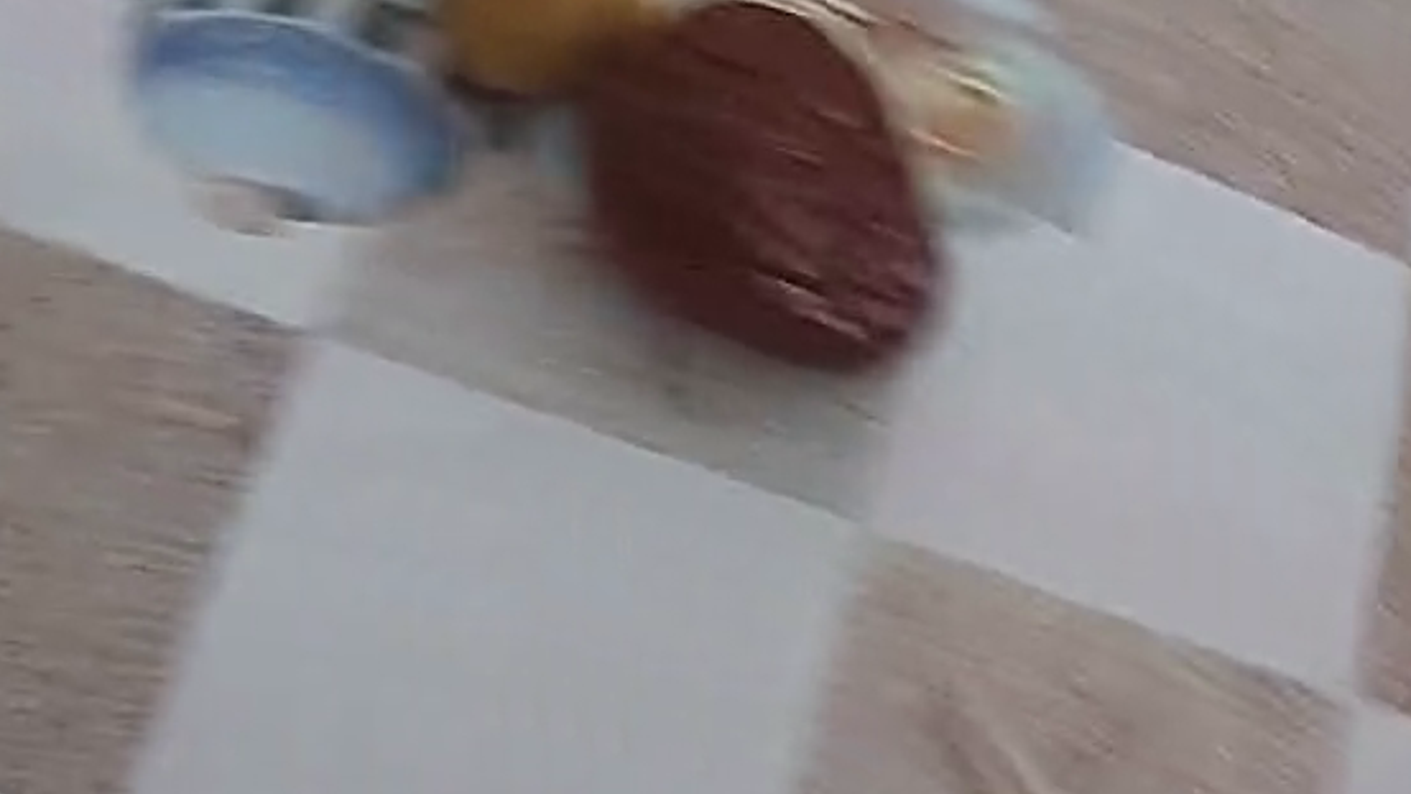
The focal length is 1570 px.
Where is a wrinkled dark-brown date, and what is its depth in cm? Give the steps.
Position in the image: (756, 200)
Opposite edges: (692, 11), (809, 363)
Size in pixels = √((809 − 692)² + (363 − 11)²) = 371 px
True size ≈ 3.9 cm
Depth = focal length × true size ÷ size in pixels = 1570 × 3.9 ÷ 371 = 16.5 cm
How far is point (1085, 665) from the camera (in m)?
0.17
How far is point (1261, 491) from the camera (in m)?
0.18
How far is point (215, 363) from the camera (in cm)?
16.9
